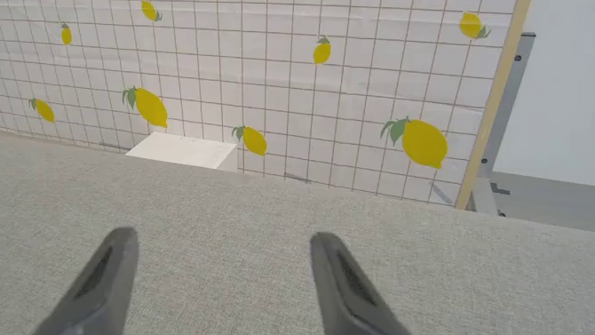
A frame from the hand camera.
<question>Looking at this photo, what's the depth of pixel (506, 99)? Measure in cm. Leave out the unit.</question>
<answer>97.3</answer>
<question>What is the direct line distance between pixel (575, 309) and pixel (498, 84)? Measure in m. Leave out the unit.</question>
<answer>0.573</answer>
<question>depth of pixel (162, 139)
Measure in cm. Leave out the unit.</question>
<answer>98.6</answer>
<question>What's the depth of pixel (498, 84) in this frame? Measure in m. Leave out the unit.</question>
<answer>0.803</answer>
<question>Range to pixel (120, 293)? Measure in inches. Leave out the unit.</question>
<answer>3.3</answer>
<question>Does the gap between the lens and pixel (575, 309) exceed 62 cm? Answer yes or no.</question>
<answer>No</answer>
